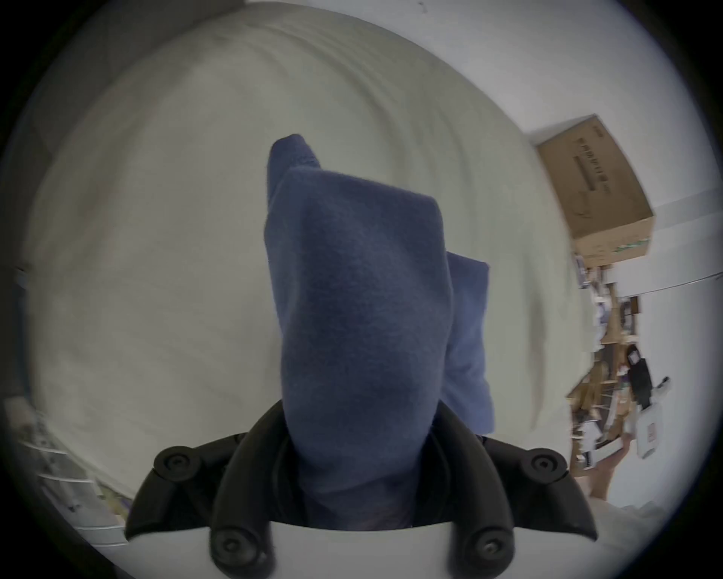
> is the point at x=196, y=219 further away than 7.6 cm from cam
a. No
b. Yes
b
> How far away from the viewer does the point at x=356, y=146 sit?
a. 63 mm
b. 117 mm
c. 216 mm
c
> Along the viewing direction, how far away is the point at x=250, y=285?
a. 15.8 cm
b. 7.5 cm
a
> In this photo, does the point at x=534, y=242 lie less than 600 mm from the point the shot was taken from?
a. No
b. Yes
b
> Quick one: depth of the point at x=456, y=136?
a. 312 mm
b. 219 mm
a
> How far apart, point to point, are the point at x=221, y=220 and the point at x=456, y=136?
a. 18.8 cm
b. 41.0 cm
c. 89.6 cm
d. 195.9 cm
b
